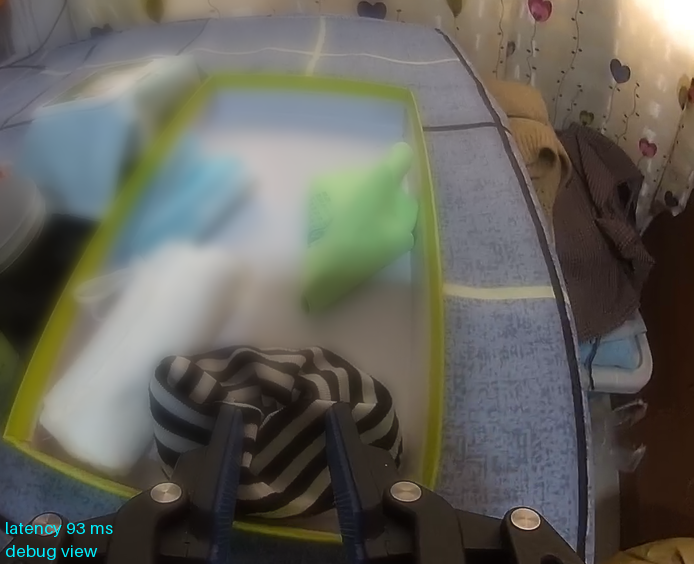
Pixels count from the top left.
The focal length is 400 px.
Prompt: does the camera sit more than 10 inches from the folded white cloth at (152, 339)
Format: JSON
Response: {"value": false}

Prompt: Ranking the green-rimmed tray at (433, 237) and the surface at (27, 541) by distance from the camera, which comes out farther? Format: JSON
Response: {"value": "green-rimmed tray at (433, 237)"}

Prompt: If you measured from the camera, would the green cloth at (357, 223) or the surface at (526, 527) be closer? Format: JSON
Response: {"value": "surface at (526, 527)"}

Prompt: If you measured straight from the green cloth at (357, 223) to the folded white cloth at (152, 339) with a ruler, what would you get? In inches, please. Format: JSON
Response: {"value_in": 4}

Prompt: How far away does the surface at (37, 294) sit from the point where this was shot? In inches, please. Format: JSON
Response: {"value_in": 6}

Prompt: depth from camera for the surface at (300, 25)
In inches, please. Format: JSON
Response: {"value_in": 18}

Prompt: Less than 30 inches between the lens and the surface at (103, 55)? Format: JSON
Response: {"value": true}

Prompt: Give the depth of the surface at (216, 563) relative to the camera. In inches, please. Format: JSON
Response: {"value_in": 2}

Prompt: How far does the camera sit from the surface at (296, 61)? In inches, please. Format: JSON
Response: {"value_in": 15}

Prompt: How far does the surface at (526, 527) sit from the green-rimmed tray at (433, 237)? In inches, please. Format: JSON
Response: {"value_in": 5}

